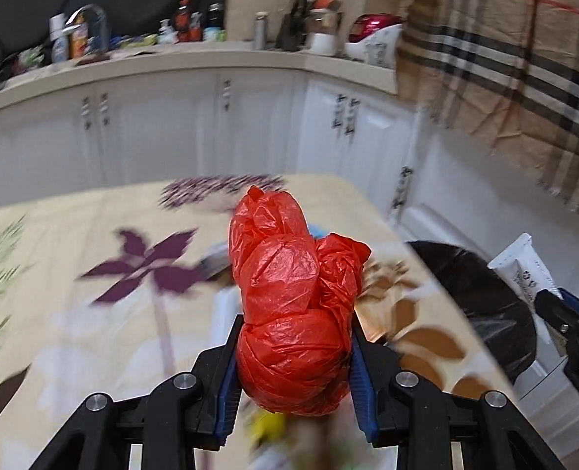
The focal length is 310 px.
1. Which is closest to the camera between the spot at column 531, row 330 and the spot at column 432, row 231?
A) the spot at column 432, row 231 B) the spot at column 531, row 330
B
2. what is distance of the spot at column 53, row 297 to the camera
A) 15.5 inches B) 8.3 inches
B
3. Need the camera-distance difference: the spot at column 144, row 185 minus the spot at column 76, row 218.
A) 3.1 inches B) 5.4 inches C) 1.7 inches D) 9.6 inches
A
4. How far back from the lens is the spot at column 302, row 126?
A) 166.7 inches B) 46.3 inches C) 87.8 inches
B
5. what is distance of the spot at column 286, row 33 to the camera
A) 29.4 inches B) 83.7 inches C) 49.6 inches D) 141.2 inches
C
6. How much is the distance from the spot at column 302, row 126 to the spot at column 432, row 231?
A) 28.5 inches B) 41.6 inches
A
